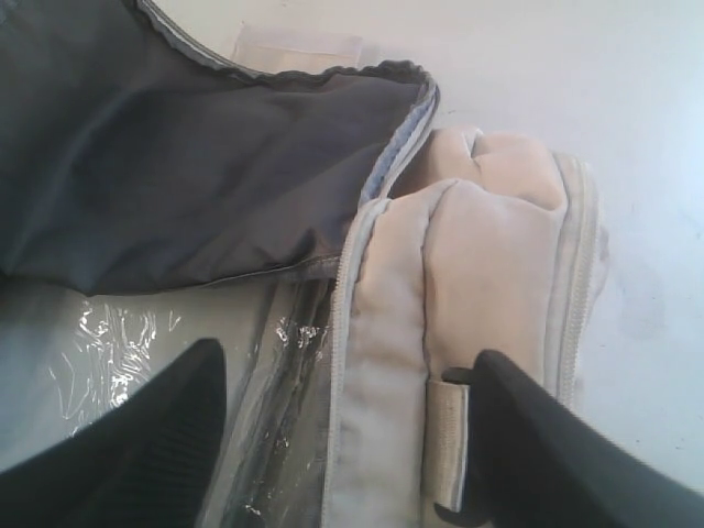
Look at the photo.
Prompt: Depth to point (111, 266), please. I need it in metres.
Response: 0.326 meters

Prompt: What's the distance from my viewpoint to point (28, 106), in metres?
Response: 0.317 meters

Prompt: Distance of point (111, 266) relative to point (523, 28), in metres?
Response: 0.372 meters

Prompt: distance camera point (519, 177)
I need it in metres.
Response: 0.217 meters

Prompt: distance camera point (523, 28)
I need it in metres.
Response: 0.460 meters

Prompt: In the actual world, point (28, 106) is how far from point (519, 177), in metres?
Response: 0.278 meters

